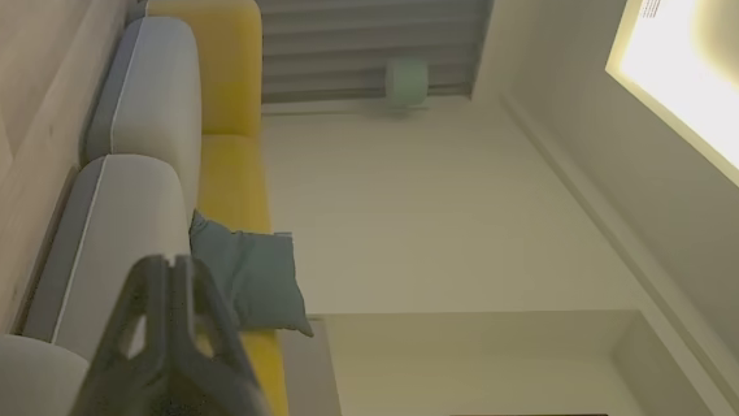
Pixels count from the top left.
<question>depth of the spot at 613,40
[centimetres] Tell me briefly.</question>
<answer>From the viewpoint of this photo, the spot at 613,40 is 366 cm away.</answer>
<question>depth of the spot at 704,198
[centimetres] Tell me briefly.</question>
<answer>From the viewpoint of this photo, the spot at 704,198 is 322 cm away.</answer>
<question>depth of the spot at 709,269
[centimetres] Tell me briefly.</question>
<answer>From the viewpoint of this photo, the spot at 709,269 is 320 cm away.</answer>
<question>depth of the spot at 33,164
[centimetres] Tell me briefly.</question>
<answer>From the viewpoint of this photo, the spot at 33,164 is 140 cm away.</answer>
<question>depth of the spot at 564,172
[centimetres] Tell me briefly.</question>
<answer>From the viewpoint of this photo, the spot at 564,172 is 397 cm away.</answer>
<question>depth of the spot at 329,224
[centimetres] Tell me briefly.</question>
<answer>From the viewpoint of this photo, the spot at 329,224 is 326 cm away.</answer>
<question>what is distance of the spot at 420,203 to the camera
[centimetres] Tell me briefly.</question>
<answer>The camera is separated from the spot at 420,203 by 356 cm.</answer>
